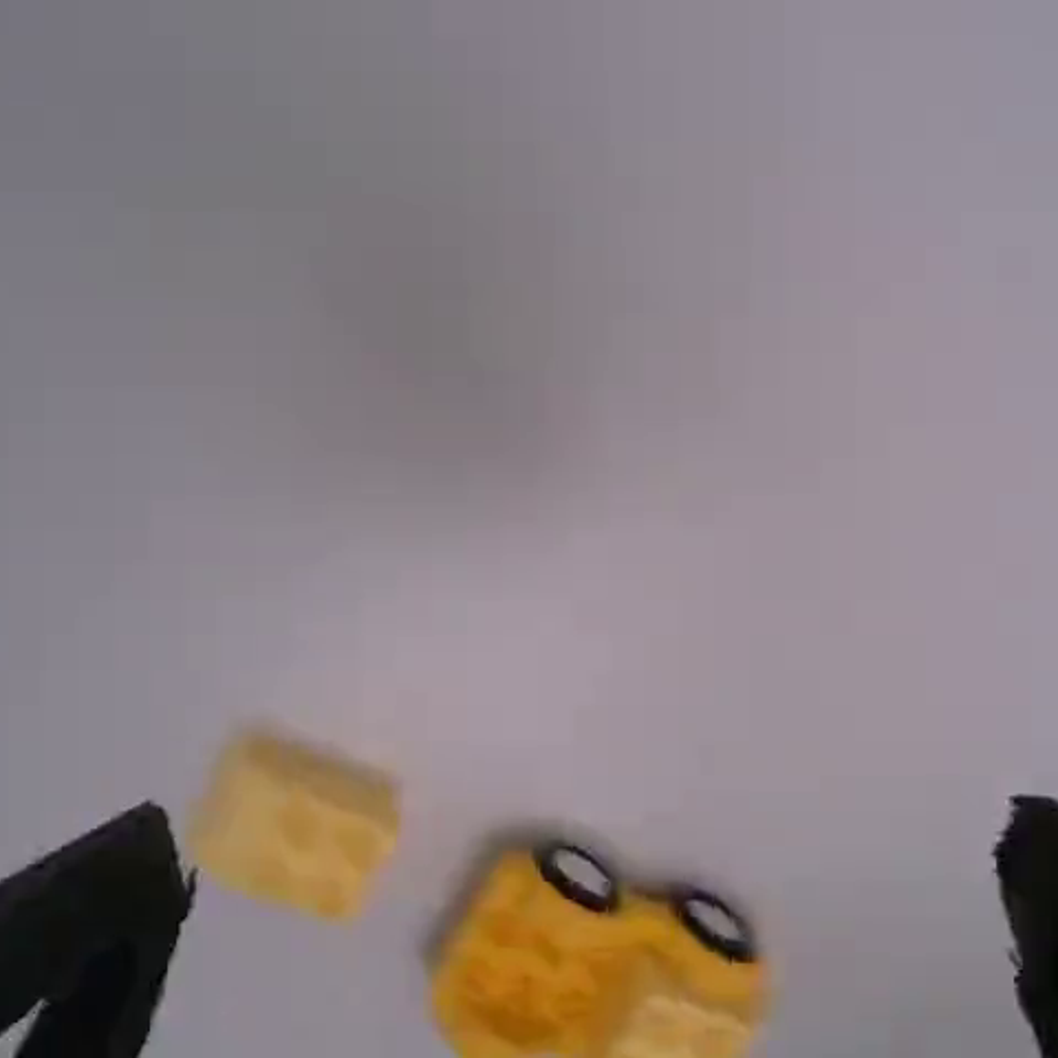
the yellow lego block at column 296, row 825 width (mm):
50
